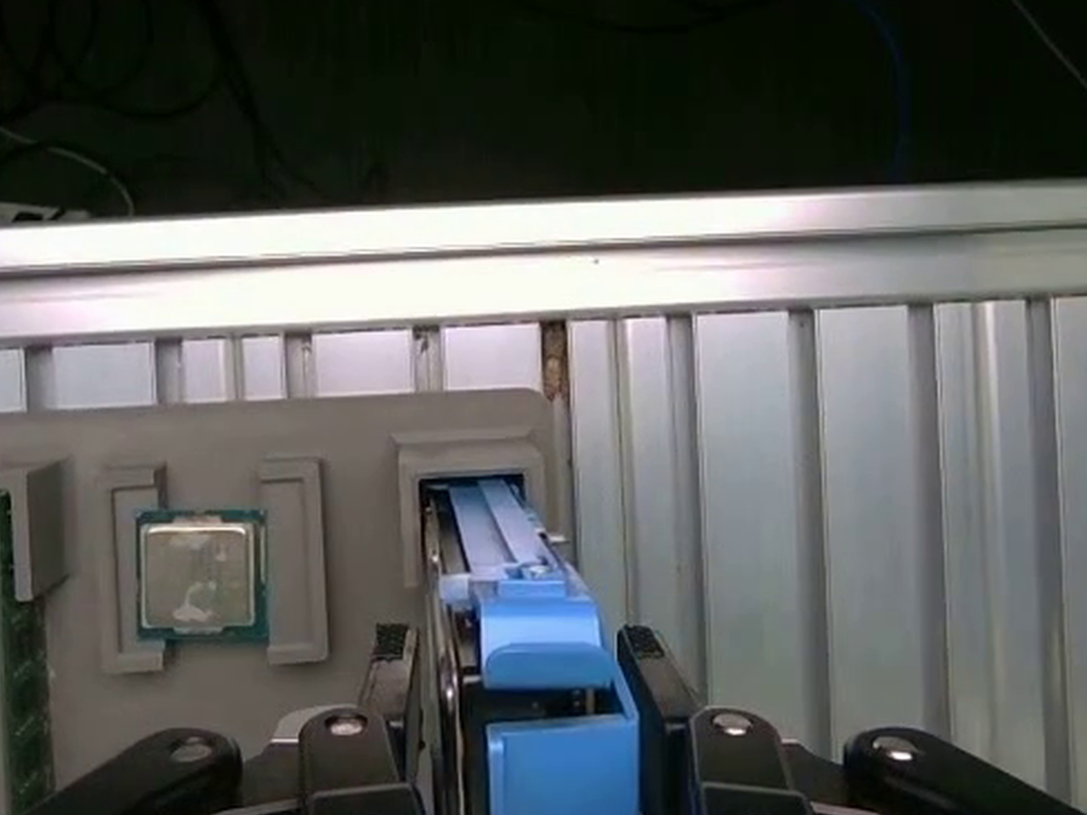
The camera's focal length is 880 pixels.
**To pick up the square processor chip at 201,573, how wide is it across? Report lengths in centimeters. Answer in a sentence.**
The square processor chip at 201,573 is roughly 3.6 cm across.

**If I'm looking through this camera, how far away is the ribbed aluminium table at 876,488? Report lengths in centimeters. Answer in a sentence.**
The picture puts the ribbed aluminium table at 876,488 at a depth of 28.3 cm.

**Which has the larger distance to the camera, the disk at 508,544 or the grey holder plate at 353,446? Answer in a sentence.**
Comparing the disk at 508,544 with the grey holder plate at 353,446, the object at greater depth is the grey holder plate.

**Let me know the depth of the square processor chip at 201,573. Report lengths in centimeters. Answer in a sentence.**
The depth of the square processor chip at 201,573 is 25.2 cm.

